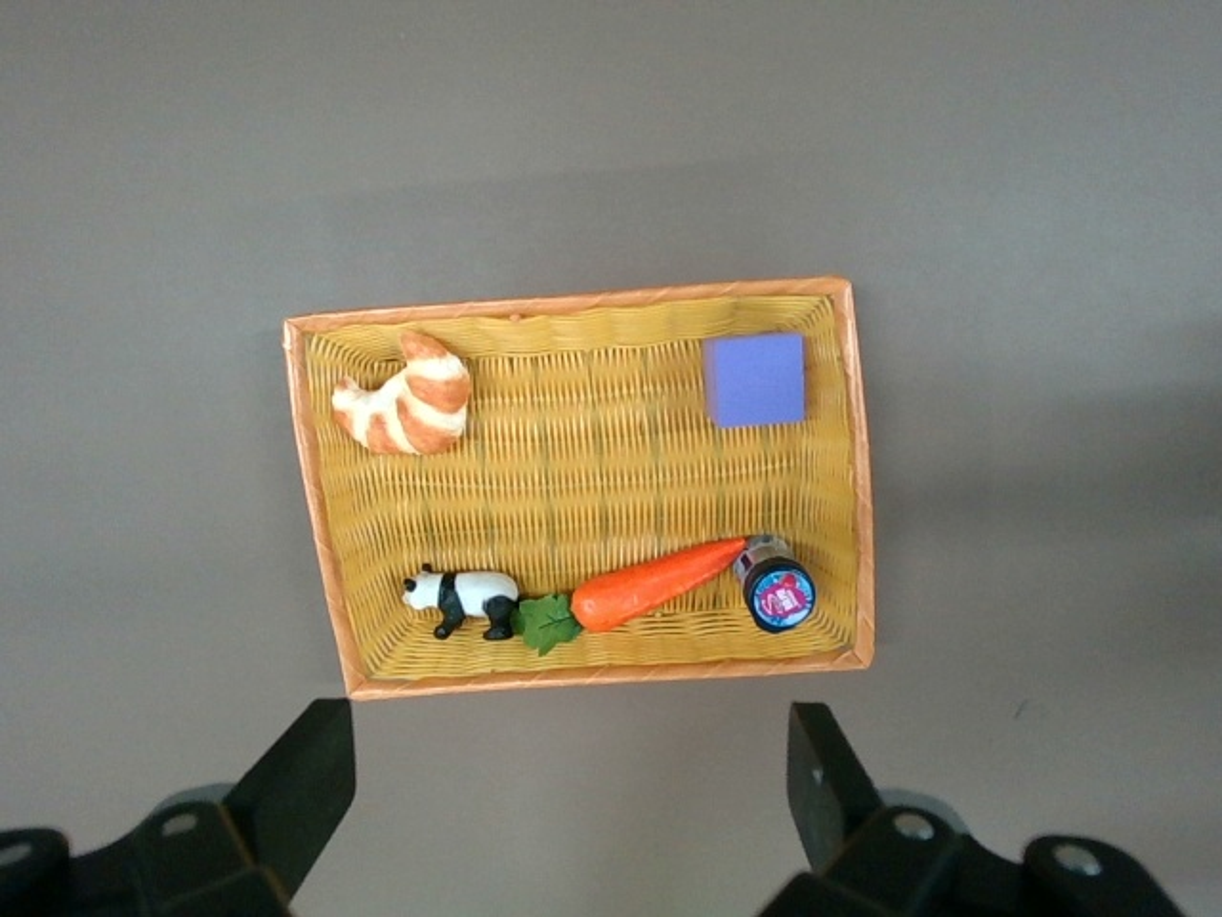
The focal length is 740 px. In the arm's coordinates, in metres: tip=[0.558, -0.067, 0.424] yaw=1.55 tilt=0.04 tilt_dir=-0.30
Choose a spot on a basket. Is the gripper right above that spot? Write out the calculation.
Basket: pixel (592, 467)
Where the gripper would land: (610, 478)
Error right in the image ≈ -0.013 m
Error up in the image ≈ 0.010 m
Image right, in the arm's axes = (cos(yaw), sin(yaw)) = (cos(1.55), sin(1.55)) = (0.021, 1.000)
Image up, in the arm's axes = (-sin(yaw), cos(yaw)) = (-1.000, 0.021)
Move = error right * image right + error up * image up = -0.013 * (0.021, 1.000) + 0.010 * (-1.000, 0.021) = (-0.010, -0.013) m
Target = tip + move = (0.558, -0.067) + (-0.010, -0.013) = (0.548, -0.080) m
Distance to move = sqrt((-0.010)^2 + (-0.013)^2) = 0.016 m
Lined up (within 0.02 m)? 0.016 < 0.02, so yes
